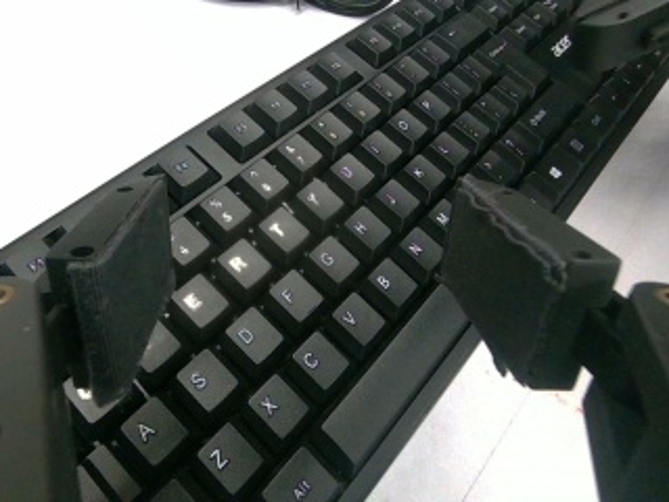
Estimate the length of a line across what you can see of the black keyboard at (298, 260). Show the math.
Actual span ≈ 13.0 cm
Edges: (209, 117), (409, 436)
Span in pixels = √((409 − 209)² + (436 − 117)²) = 377 px
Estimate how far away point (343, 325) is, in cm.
14.3
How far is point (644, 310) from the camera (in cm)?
6.7
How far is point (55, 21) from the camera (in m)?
0.210
